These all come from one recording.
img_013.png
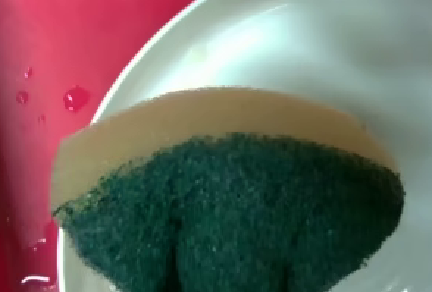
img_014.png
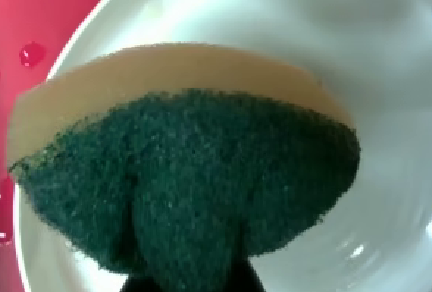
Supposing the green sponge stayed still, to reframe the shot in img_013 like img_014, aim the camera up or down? Down
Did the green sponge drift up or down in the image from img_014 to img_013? Down
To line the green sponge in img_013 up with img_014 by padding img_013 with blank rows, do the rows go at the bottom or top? Bottom
